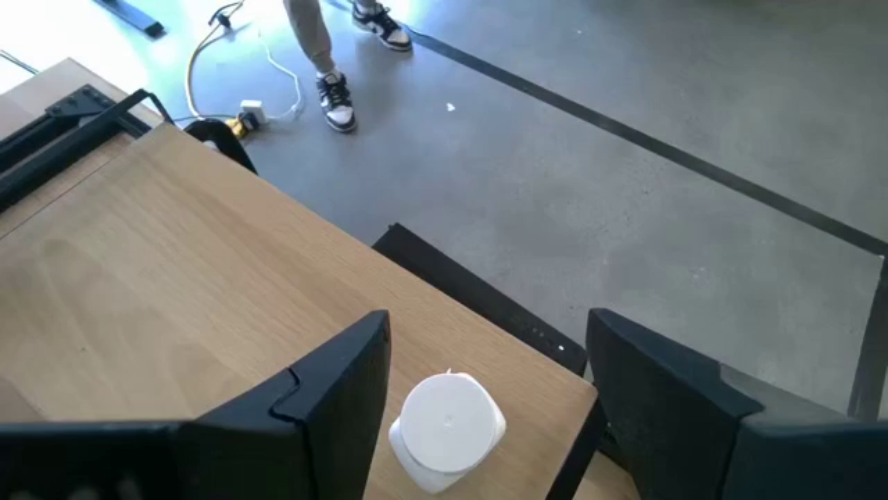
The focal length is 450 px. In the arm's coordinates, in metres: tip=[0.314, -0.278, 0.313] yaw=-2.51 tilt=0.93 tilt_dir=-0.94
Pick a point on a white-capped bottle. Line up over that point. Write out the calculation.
White-capped bottle: at (447, 424)
Going straight down, the gripper lands at: (480, 412)
Offset right in the image ~ -0.013 m
Offset up in the image ~ -0.004 m
Image right, in the arm's axes = (cos(yaw), sin(yaw)) = (cos(-2.51), sin(-2.51)) = (-0.807, -0.590)
Image up, in the arm's axes = (-sin(yaw), cos(yaw)) = (0.590, -0.807)
Move = offset right * image right + offset up * image up = -0.013 * (-0.807, -0.590) + (-0.004) * (0.590, -0.807) = (0.008, 0.011) m
Target = tip + move = (0.314, -0.278) + (0.008, 0.011) = (0.322, -0.267) m
Distance to move = sqrt(0.008**2 + 0.011**2) = 0.014 m
Already lined up (within 0.02 m)? 0.014 < 0.02, so yes
